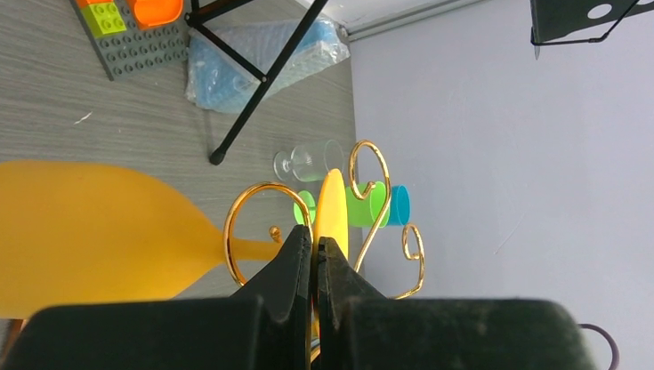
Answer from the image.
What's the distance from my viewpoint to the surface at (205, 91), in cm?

54.9

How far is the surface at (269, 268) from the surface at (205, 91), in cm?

50.2

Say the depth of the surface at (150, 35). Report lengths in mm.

500

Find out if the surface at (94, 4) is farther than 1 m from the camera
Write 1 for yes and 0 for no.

0

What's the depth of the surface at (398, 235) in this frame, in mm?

984

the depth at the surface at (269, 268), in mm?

99

